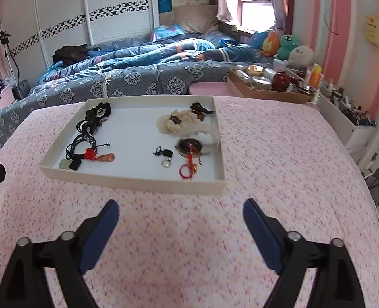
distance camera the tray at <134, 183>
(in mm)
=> Approximately 236 millimeters.
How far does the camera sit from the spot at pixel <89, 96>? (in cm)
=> It's 68 centimeters away.
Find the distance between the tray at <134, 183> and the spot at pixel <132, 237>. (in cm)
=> Just about 8 centimeters.
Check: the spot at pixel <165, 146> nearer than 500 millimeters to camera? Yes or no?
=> Yes.
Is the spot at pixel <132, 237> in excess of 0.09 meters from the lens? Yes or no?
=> Yes.
